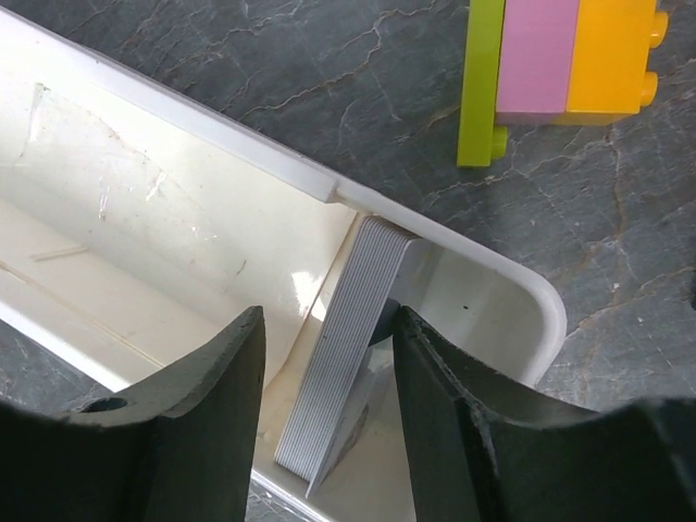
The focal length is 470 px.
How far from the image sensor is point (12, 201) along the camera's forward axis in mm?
218

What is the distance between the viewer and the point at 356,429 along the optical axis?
16.2 centimetres

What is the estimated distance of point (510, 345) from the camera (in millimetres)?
136

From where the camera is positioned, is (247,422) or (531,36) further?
(531,36)

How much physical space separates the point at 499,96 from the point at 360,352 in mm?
86

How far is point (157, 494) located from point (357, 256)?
0.08 metres

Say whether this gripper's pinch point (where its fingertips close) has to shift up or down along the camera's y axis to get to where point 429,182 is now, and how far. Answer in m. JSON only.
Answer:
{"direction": "up", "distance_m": 0.047}

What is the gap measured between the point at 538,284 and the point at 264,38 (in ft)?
0.46

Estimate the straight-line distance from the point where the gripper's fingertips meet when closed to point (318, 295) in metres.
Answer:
0.04

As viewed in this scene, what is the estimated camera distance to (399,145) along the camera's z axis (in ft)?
0.59

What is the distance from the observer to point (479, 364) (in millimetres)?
98

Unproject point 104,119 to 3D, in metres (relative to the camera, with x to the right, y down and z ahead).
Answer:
(-0.106, -0.062, 0.202)

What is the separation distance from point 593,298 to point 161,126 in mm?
184

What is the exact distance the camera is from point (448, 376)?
90 mm

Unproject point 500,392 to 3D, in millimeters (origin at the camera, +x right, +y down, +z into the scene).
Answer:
(27, 23, 83)

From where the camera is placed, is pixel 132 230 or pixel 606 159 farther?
pixel 132 230

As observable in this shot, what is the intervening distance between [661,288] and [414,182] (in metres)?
0.10

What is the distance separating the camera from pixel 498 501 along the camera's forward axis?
6.2 centimetres

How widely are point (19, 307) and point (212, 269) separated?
0.233 ft

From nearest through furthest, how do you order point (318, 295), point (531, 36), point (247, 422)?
point (247, 422), point (531, 36), point (318, 295)

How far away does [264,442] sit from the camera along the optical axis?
0.497 ft

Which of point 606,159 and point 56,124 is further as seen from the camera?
point 56,124

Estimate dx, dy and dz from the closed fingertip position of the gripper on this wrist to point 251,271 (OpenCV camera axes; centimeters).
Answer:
(-3.4, -1.3, 4.7)

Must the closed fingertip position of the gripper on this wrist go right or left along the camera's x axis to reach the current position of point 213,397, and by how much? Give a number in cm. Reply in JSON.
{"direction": "left", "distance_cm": 1.8}

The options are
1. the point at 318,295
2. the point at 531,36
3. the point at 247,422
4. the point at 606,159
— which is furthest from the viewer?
the point at 318,295

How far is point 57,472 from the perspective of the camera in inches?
1.68

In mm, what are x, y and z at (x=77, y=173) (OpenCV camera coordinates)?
(-123, -40, 209)
